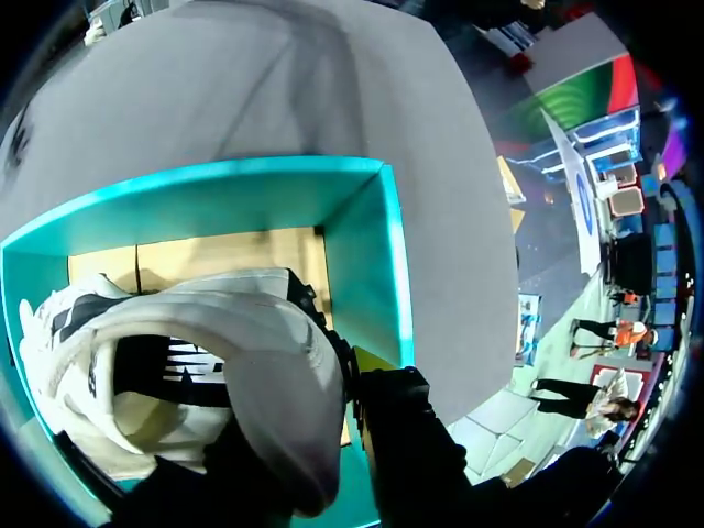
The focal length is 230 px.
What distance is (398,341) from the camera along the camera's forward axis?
11.9cm

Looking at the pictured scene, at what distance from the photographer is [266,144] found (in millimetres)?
235

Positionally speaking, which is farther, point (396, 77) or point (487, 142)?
point (487, 142)

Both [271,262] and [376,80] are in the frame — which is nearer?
[271,262]

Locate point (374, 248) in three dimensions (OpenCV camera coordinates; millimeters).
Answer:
(18, -9, 135)

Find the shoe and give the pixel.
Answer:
(221,342)

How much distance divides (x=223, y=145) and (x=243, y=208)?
139 mm

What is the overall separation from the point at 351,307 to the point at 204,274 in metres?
0.149

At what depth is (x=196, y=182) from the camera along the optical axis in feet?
0.306

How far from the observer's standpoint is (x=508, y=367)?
0.358 metres

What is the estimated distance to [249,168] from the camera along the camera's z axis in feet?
0.322

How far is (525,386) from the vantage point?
1.037 m

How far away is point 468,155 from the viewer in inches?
13.19

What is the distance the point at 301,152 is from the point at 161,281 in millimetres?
213

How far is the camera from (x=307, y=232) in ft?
0.786

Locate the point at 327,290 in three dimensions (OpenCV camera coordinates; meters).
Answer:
(-0.018, 0.029, 0.245)

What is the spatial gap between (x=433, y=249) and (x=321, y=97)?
25.8 cm

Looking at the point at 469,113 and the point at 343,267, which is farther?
the point at 469,113
